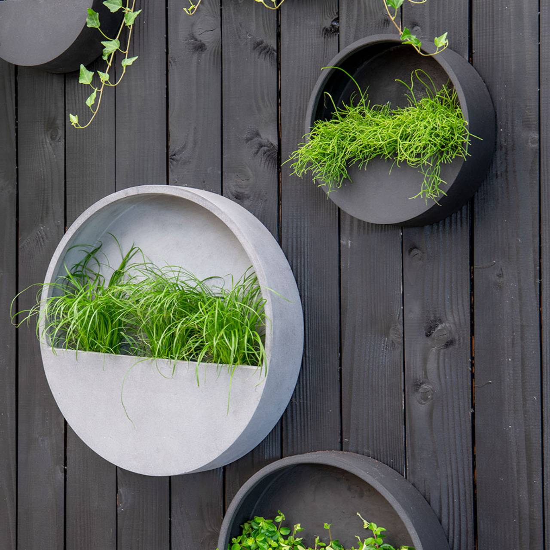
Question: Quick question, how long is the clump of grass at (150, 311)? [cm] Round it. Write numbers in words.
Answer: forty-four centimetres

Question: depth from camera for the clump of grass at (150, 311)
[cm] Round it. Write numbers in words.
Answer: one hundred sixty-six centimetres

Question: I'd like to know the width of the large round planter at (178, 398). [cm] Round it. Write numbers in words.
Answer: fifty centimetres

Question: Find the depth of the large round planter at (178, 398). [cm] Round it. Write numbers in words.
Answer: one hundred sixty-five centimetres

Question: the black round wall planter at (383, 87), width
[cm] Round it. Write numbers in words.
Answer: thirty-two centimetres

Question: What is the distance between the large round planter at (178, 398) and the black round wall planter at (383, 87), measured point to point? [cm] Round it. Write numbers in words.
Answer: sixty-four centimetres

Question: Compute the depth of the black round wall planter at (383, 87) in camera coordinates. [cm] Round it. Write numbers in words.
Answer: one hundred sixty-three centimetres

